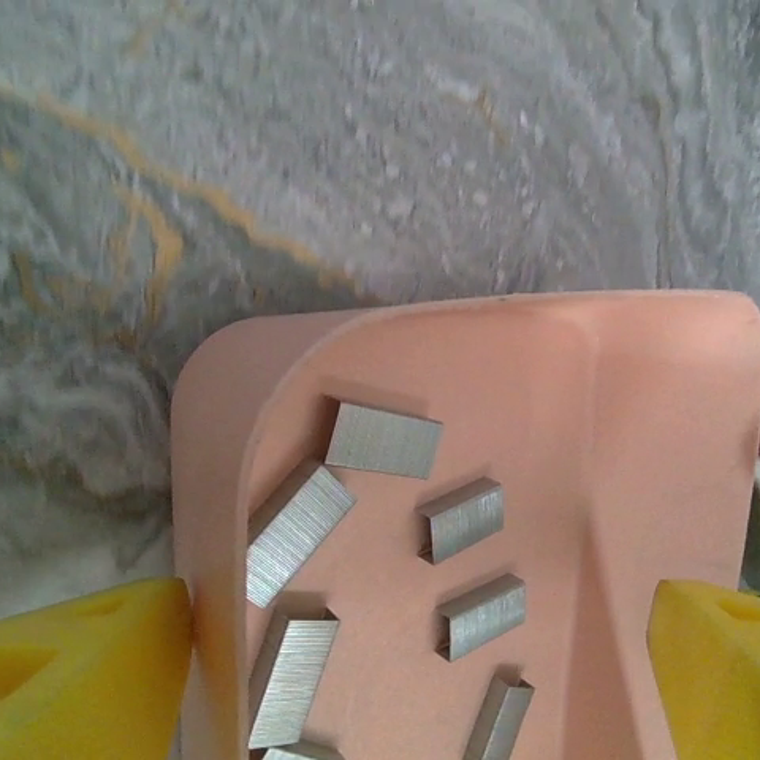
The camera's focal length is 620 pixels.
**How far to go forward till I'm level with the staples? Answer in inches. Digits only.**
1.9

**Relative to where the hand is now, is the staples left or right?**
right

